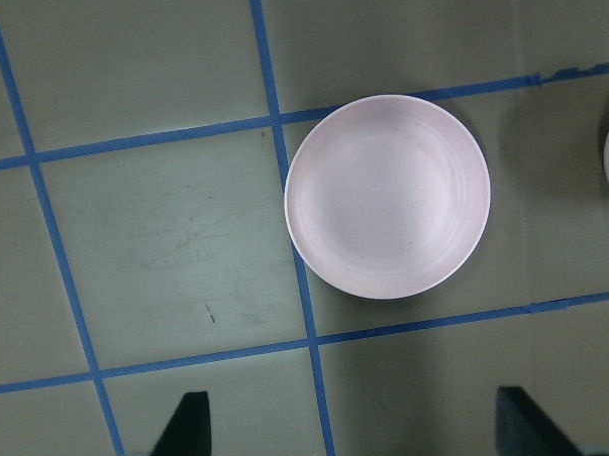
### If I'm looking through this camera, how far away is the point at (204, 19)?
Maybe 43.4 cm.

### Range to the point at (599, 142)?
It's roughly 46.5 cm from the lens.

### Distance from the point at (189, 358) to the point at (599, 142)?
roughly 48.6 cm

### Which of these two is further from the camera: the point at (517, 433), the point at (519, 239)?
The point at (519, 239), it's more distant.

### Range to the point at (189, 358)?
Roughly 51.6 cm.

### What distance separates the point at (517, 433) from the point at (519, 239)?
Estimated: 39.9 cm.

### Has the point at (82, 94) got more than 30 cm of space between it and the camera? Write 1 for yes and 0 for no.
1

